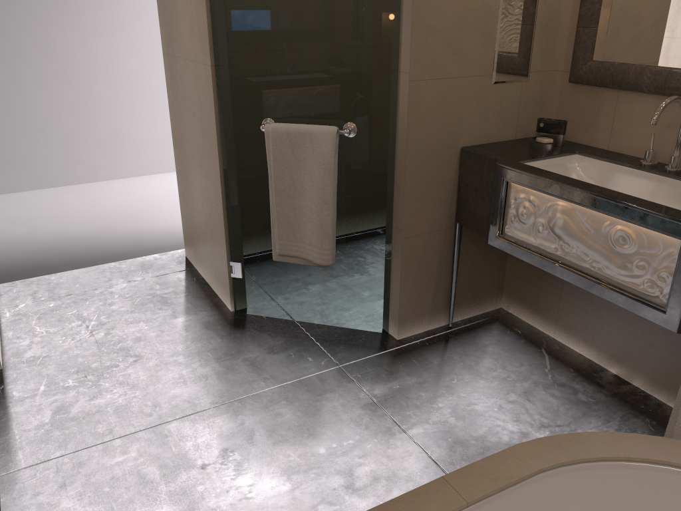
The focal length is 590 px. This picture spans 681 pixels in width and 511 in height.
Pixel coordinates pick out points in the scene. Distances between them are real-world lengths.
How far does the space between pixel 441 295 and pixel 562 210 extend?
2.71 feet

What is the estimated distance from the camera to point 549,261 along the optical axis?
209 centimetres

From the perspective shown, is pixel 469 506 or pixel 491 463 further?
pixel 491 463

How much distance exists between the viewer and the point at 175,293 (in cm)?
311

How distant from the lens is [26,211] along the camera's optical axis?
171 inches

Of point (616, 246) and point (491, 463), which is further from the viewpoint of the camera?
point (616, 246)

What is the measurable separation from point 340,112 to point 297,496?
4193 millimetres

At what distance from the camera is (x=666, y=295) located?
176 cm

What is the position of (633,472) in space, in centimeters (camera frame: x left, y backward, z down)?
(-61, -124, 45)

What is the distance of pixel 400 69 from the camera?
88.9 inches

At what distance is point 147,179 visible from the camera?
16.7 feet

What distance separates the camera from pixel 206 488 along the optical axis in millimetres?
1863

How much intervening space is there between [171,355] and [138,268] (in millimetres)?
1005

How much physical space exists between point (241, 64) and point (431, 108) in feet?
12.1

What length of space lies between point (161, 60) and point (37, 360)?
3.21 m

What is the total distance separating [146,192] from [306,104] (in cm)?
171

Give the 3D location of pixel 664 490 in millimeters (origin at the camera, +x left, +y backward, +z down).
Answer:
(-677, -1232, 490)

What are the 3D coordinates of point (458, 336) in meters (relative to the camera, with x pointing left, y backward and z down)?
(-0.54, -2.71, 0.37)

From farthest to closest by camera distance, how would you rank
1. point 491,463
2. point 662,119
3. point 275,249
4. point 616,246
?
point 275,249
point 662,119
point 616,246
point 491,463

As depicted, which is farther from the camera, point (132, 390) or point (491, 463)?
point (132, 390)

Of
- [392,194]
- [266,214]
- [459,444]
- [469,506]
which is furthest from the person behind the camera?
[266,214]

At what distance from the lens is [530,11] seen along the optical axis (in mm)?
2394

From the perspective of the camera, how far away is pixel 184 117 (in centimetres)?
297
